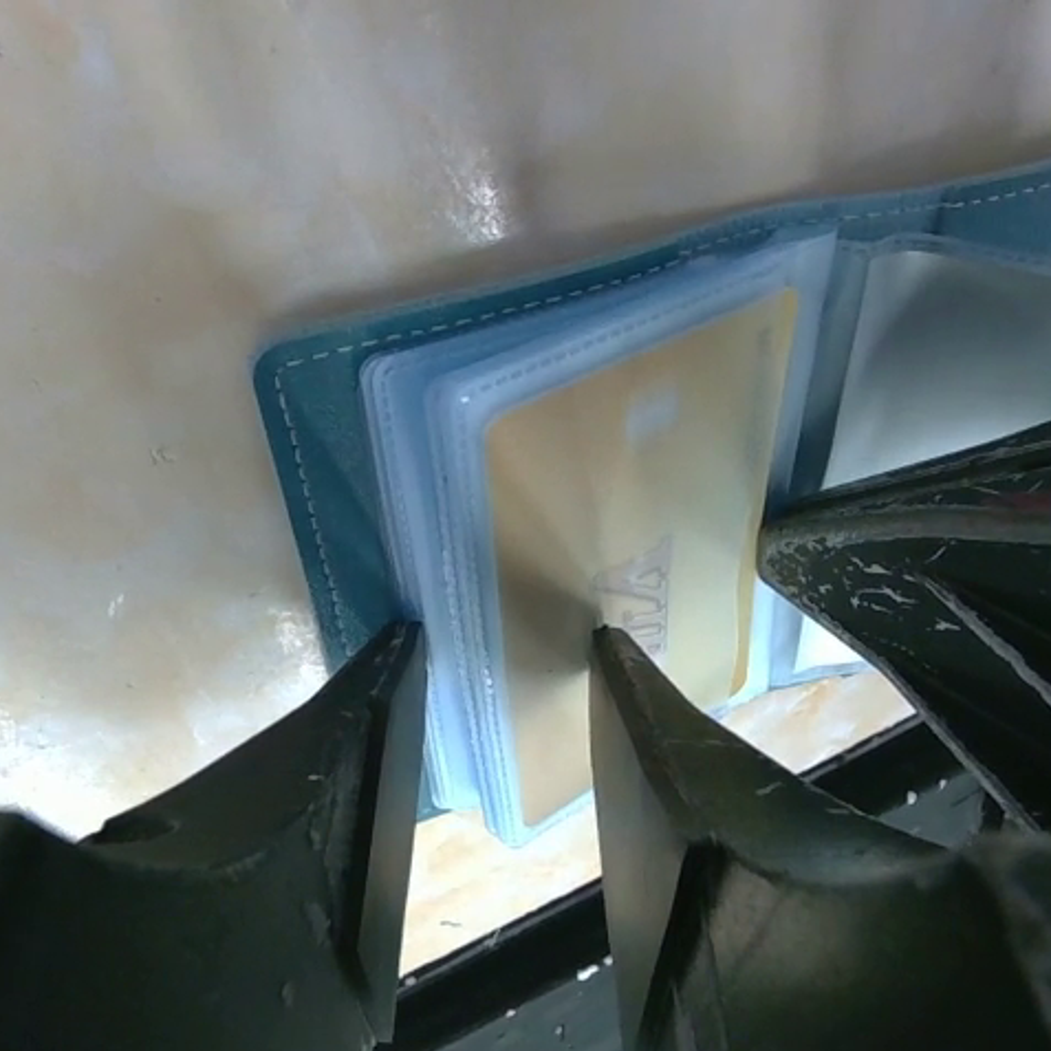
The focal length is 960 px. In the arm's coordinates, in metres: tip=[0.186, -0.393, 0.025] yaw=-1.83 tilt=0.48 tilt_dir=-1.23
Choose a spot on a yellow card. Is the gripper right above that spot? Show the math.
Yellow card: at (631, 457)
Spot straight below the gripper: (500, 652)
Gap right in the image ≈ 0.018 m
Gap up in the image ≈ 0.034 m
Image right, in the arm's axes = (cos(yaw), sin(yaw)) = (cos(-1.83), sin(-1.83)) = (-0.256, -0.967)
Image up, in the arm's axes = (-sin(yaw), cos(yaw)) = (0.967, -0.256)
Move = gap right × image right + gap up × image up = 0.018 × (-0.256, -0.967) + 0.034 × (0.967, -0.256) = (0.028, -0.026) m
New position = tip + move = (0.186, -0.393) + (0.028, -0.026) = (0.214, -0.419) m
Length of the move = √(0.028² + (-0.026)²) = 0.038 m
Lined up (within 0.02 m)? 0.038 ≥ 0.02, so no
